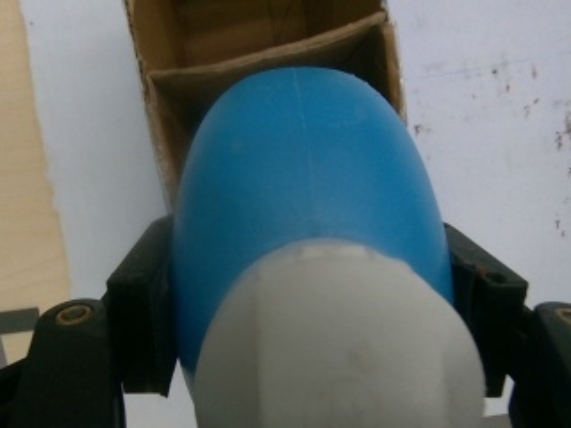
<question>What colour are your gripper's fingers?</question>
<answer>Black</answer>
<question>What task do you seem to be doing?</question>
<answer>Moving an object into or out of a box</answer>
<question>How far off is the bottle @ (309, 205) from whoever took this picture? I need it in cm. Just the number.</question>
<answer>7.1</answer>
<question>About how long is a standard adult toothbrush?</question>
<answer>About 19 cm</answer>
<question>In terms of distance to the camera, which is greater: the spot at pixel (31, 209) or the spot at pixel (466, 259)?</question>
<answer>spot at pixel (31, 209)</answer>
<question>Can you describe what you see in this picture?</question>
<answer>A gripper's two black fingers hold a rounded blue and whitish object over an open, divided cardboard box on a white surface.</answer>
